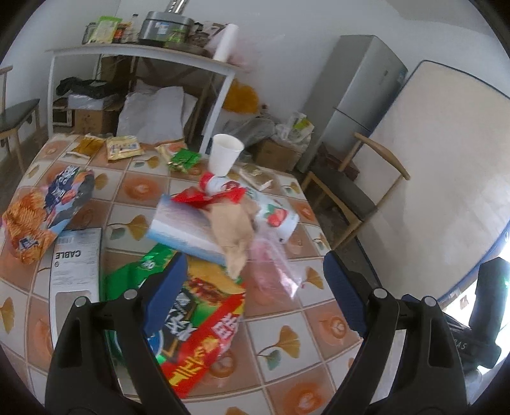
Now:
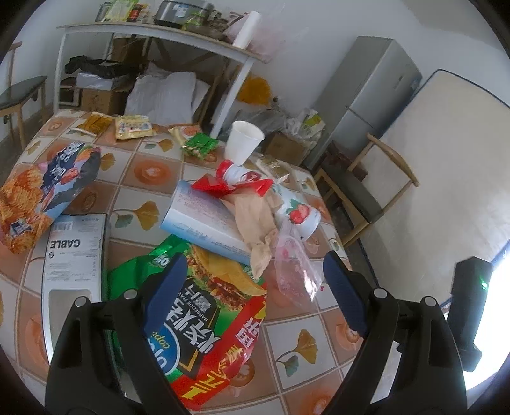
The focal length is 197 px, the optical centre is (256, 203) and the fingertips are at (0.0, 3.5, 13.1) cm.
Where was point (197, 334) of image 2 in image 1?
[177, 324]
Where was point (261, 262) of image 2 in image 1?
[236, 263]
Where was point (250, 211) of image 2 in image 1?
[226, 218]
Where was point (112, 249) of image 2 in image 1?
[108, 258]
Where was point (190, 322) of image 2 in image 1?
[171, 314]
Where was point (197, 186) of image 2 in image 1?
[177, 199]
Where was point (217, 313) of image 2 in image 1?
[195, 307]
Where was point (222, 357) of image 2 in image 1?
[198, 345]
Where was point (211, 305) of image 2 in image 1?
[191, 300]
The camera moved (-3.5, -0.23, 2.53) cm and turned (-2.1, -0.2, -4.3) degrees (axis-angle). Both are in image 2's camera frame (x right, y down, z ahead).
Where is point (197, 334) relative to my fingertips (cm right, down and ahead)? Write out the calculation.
Match in image 1: (177, 324)
Lens distortion: too large to triangulate
Depth by eye ≈ 12.8 cm
Right of the camera ≈ -4.7 cm
Down from the camera ≈ 10.6 cm
From the fingertips = (right, down, depth) − fingertips = (-4.7, 10.6, 12.8) − (0.0, 3.5, 13.1) = (-4.7, 7.1, -0.3) cm
Would closing now pinch that exact spot? no
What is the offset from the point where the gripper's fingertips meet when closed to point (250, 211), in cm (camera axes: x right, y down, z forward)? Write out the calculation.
Match in image 1: (226, 218)
Lens distortion: small
With the camera's turn undone = (226, 218) rotated by (2.1, 0.2, 4.3) degrees = (226, 208)
Parallax in x = 226 − 250 = -24 px
Pixels from centre = 226 − 256 = -30 px
Depth = (focal length × move right − pixels from centre × move ahead) ÷ parallax = (197 × (-3.5) − (-30) × 2.53) ÷ (-24) = (-689.5 − (-75.9)) ÷ (-24) = -613.6 ÷ (-24) = 25.6 cm
Right of the camera = (x − centre x) × depth ÷ focal length = (250 − 256) × 25.6 ÷ 197 = -0.8 cm
Down from the camera = (y − centre y) × depth ÷ focal length = (211 − 203) × 25.6 ÷ 197 = 1.0 cm
From the fingertips = (right, down, depth) − fingertips = (-0.8, 1.0, 25.6) − (0.0, 3.5, 13.1) = (-0.8, -2.5, 12.5) cm
Would closing now pinch that exact spot? no
